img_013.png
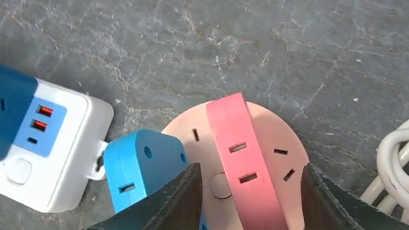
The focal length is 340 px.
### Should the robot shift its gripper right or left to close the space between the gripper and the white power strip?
Left.

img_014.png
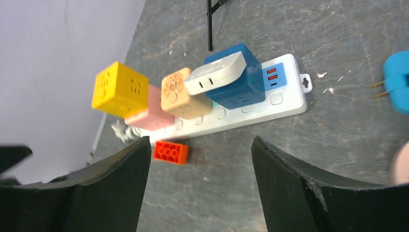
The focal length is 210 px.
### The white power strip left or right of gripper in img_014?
Right.

